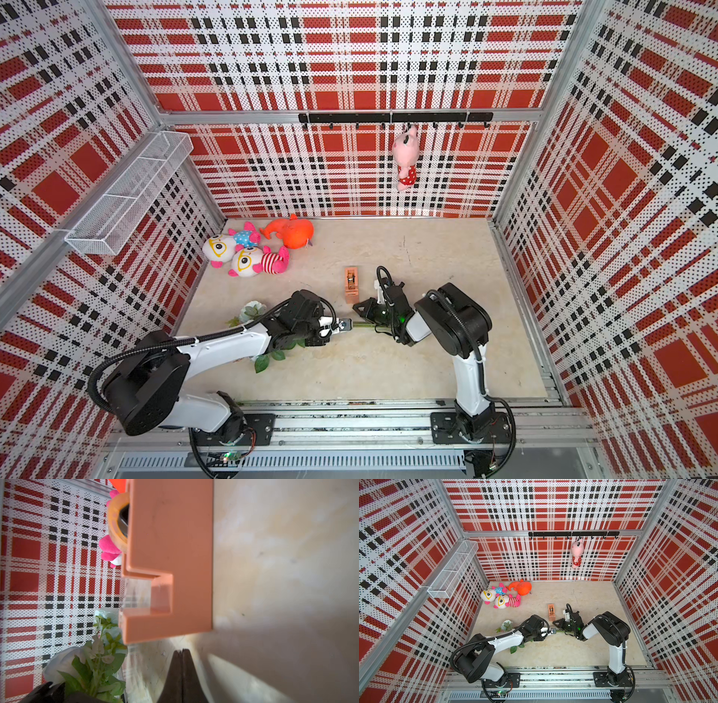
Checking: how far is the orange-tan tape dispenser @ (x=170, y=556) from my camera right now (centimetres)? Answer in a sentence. The orange-tan tape dispenser @ (x=170, y=556) lies at roughly 7 centimetres from the camera.
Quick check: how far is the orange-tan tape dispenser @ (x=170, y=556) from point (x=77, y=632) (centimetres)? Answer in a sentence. A string stretched from the orange-tan tape dispenser @ (x=170, y=556) to point (x=77, y=632) would measure 71 centimetres.
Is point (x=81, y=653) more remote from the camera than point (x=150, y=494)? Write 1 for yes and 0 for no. 1
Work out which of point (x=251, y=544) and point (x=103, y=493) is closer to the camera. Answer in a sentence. In the depth comparison of point (x=251, y=544) and point (x=103, y=493), the closer one is point (x=251, y=544).
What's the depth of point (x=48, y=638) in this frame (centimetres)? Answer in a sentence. The estimated depth of point (x=48, y=638) from the camera is 52 centimetres.
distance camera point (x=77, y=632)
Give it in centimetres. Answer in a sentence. In camera coordinates, point (x=77, y=632) has a depth of 57 centimetres.
